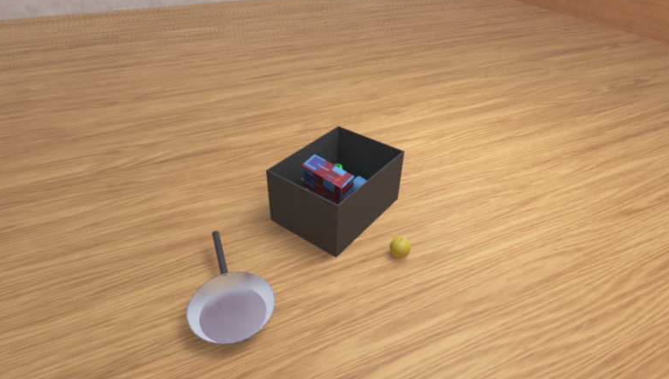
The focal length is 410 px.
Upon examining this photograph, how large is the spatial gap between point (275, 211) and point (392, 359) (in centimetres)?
63.7

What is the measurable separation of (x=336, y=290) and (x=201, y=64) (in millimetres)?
2069

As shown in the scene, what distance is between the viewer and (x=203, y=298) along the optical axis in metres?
1.183

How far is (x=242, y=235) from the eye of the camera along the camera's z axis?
55.95 inches

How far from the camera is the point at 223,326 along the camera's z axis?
112.8 cm

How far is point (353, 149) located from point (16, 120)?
174.3cm

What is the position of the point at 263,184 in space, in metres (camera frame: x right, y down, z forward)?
(-0.292, -0.021, 1.662)

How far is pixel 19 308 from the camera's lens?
3.827ft

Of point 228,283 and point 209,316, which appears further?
point 228,283

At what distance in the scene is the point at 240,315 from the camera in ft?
3.798

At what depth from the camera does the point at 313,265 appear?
1316 millimetres

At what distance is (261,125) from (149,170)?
0.585m

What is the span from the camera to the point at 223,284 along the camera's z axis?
1224 mm

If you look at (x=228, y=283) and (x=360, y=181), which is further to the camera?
(x=360, y=181)

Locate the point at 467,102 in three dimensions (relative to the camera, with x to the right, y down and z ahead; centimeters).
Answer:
(76.0, -49.5, 232.3)

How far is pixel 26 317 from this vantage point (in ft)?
3.747

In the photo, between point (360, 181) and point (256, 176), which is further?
point (256, 176)

